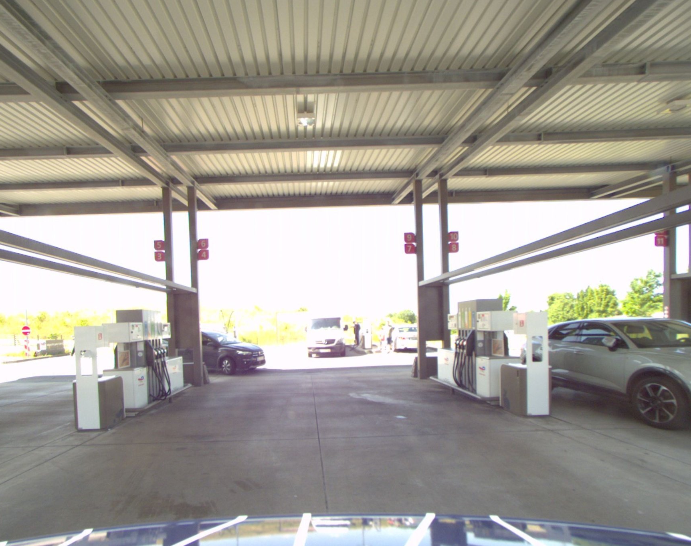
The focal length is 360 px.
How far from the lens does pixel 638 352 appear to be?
18.9 feet

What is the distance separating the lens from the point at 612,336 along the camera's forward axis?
6.30 meters

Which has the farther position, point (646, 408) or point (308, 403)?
point (308, 403)

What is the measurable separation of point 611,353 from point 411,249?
5518 mm

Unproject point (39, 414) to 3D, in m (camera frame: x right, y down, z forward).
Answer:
(-6.65, 3.01, 6.85)

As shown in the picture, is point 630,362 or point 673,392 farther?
point 630,362

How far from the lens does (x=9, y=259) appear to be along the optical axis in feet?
11.3

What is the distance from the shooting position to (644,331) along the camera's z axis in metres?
6.29

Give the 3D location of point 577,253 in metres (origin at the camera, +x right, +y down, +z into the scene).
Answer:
(3.12, -0.21, 5.48)

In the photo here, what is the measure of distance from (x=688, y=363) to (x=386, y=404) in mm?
4559

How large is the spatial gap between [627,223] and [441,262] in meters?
6.72

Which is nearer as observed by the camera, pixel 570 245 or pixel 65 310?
pixel 570 245

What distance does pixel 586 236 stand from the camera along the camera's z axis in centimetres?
437

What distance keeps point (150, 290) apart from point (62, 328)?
166 feet

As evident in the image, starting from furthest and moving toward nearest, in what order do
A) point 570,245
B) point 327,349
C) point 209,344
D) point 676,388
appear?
1. point 327,349
2. point 209,344
3. point 676,388
4. point 570,245

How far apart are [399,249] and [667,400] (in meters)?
6.35

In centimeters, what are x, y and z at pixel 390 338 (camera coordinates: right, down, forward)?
(227, 358, 1967)

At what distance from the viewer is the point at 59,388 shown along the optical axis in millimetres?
10275

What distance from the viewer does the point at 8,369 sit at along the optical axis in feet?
52.2

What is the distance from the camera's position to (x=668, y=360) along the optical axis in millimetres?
5273

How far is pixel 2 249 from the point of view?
3384 mm

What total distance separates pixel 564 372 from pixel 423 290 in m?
4.02

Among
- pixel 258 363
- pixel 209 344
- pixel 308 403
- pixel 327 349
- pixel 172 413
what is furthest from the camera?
pixel 327 349
